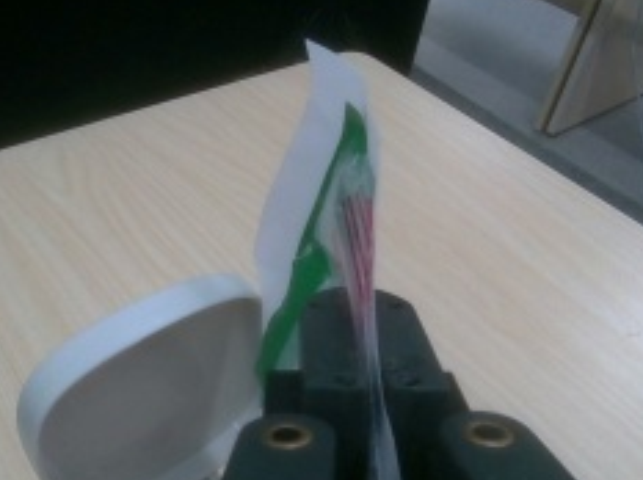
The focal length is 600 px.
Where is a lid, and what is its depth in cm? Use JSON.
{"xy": [139, 398], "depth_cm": 15.2}
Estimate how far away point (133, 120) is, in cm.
51.1
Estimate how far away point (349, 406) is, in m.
0.08
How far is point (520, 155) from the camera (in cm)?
51.9
